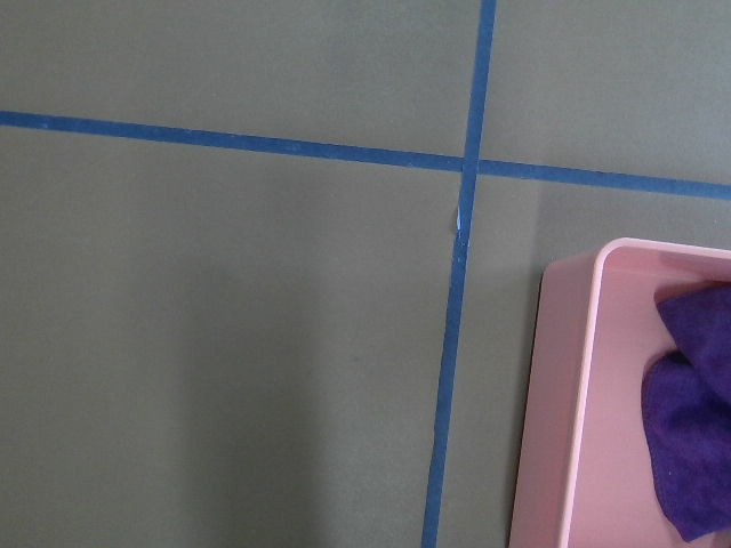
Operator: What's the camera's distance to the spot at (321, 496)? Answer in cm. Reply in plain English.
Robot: Relative to the camera, the spot at (321, 496) sits at a depth of 36.4 cm.
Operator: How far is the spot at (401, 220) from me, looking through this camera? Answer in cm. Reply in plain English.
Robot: Seen from the camera, the spot at (401, 220) lies at a depth of 36.1 cm.
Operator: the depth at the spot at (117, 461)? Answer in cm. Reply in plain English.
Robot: The spot at (117, 461) appears at a camera distance of 36.3 cm.
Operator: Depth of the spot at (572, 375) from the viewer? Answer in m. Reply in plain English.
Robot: From the viewpoint of this photo, the spot at (572, 375) is 0.275 m away.
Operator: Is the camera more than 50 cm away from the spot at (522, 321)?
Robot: No
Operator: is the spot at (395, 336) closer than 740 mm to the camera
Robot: Yes
